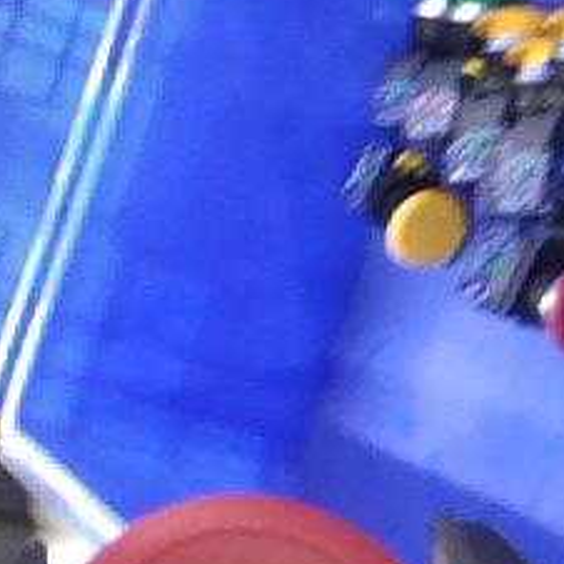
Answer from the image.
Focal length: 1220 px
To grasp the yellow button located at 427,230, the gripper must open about 3.5cm.
